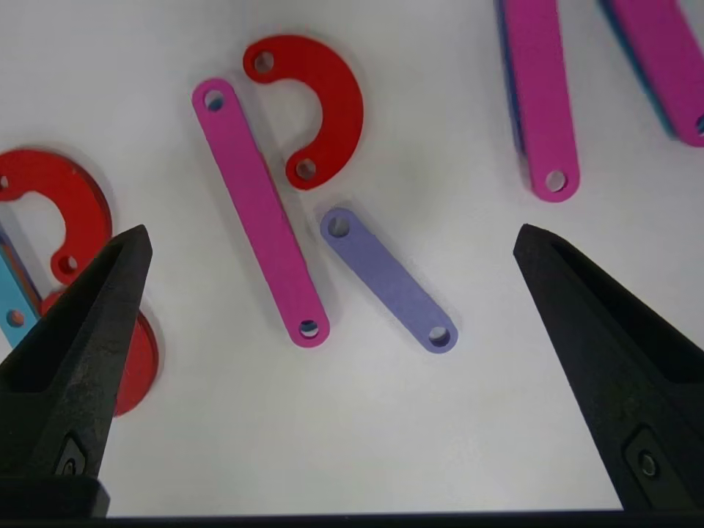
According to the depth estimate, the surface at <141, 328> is 22.3 cm from the camera.
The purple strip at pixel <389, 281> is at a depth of 22.7 cm.
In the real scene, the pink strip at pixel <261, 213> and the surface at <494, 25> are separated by 13.0 cm, point to point.
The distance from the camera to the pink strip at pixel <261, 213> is 21.3 cm.
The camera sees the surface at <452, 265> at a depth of 23.0 cm.
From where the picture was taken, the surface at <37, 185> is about 20.8 cm away.
